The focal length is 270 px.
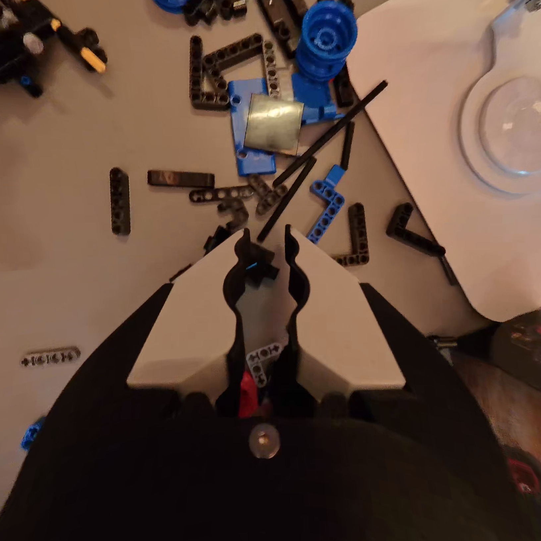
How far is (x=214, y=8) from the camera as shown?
0.149 metres

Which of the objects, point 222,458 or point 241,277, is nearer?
point 222,458

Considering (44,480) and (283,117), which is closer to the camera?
(44,480)

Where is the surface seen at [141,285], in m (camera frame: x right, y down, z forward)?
(-0.080, 0.008, 0.164)

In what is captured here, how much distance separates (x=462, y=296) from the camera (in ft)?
0.611

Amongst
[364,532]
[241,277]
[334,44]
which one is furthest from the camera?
[334,44]

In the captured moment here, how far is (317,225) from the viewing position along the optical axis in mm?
165

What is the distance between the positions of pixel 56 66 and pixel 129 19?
5.2cm

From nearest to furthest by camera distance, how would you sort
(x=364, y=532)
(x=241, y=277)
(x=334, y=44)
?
(x=364, y=532) → (x=241, y=277) → (x=334, y=44)

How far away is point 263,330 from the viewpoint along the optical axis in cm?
17.4

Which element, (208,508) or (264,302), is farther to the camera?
(264,302)

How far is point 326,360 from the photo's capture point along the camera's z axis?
0.070 meters

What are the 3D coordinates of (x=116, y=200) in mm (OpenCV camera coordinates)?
(-90, -41, 152)

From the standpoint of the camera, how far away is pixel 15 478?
0.165m

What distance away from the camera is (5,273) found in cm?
15.5

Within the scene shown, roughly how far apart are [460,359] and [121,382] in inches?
7.81

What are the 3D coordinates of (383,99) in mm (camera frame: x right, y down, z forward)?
(73, -111, 167)

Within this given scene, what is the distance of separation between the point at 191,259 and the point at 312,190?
87 millimetres

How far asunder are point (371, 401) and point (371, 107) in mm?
176

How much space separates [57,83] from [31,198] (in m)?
0.069

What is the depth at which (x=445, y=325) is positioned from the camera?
0.612 ft

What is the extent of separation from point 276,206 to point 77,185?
12.0 cm

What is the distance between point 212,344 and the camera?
7.3cm
